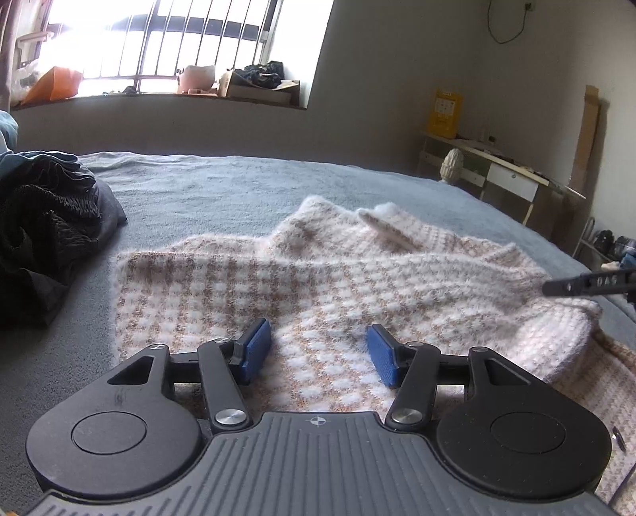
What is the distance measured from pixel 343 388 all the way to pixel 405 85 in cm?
165.8

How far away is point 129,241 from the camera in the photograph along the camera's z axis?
23.3 cm

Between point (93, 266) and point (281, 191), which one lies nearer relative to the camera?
point (93, 266)

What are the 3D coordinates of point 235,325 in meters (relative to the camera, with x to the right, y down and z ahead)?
(-0.045, 0.034, 0.153)

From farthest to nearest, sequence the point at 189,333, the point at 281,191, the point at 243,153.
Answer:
the point at 243,153
the point at 281,191
the point at 189,333

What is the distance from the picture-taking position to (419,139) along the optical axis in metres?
1.55

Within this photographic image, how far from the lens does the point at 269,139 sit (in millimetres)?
1257

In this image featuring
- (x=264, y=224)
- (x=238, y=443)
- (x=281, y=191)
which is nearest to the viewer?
(x=238, y=443)

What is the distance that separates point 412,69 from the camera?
132.8 centimetres

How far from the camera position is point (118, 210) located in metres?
0.26

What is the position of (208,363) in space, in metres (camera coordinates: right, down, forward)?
(-0.035, 0.032, 0.087)

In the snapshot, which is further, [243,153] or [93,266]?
[243,153]

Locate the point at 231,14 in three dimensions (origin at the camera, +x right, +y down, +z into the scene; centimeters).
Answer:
(-55.2, -158.0, 135.9)

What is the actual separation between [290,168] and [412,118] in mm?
1227

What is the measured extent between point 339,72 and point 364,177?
909mm

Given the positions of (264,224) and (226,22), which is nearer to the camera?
(264,224)

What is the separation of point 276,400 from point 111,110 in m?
1.27

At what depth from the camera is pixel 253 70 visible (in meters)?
1.37

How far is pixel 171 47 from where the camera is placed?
130.9cm

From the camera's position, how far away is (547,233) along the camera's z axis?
1.26 metres

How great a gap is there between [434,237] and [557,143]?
1.64 m

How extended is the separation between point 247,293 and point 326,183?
390mm

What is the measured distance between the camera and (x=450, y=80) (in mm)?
1445
